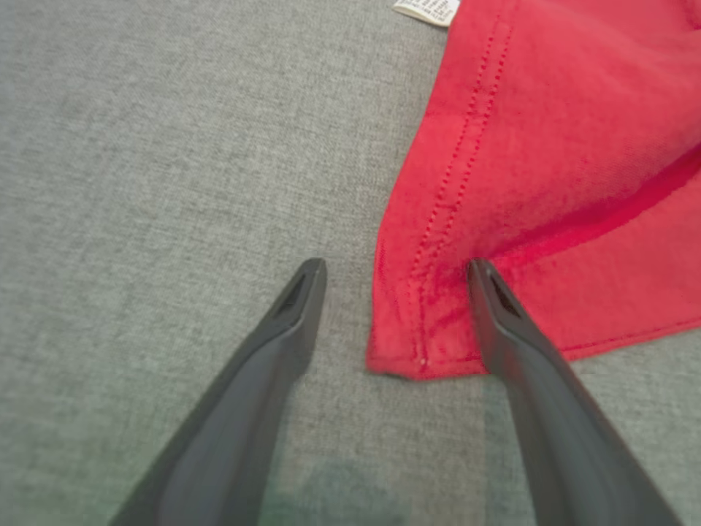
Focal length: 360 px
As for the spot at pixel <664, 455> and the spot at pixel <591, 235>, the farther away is the spot at pixel <591, 235>.
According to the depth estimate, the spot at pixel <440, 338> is 3.6 inches from the camera.
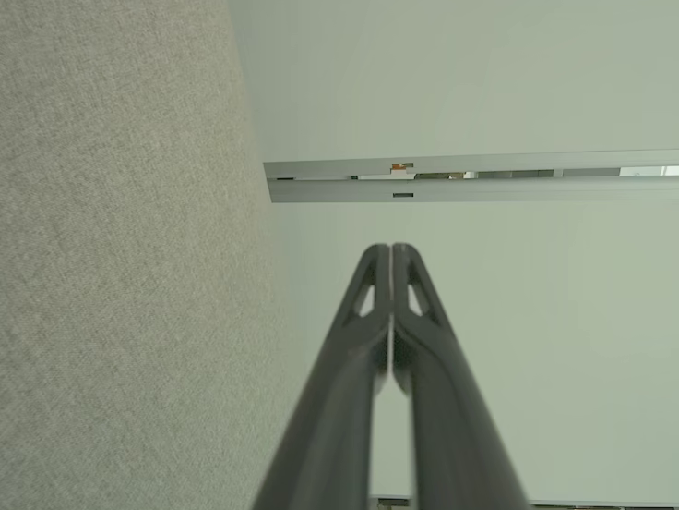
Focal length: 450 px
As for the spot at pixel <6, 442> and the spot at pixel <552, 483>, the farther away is the spot at pixel <552, 483>.
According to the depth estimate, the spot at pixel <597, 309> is 31.5 inches from the camera.
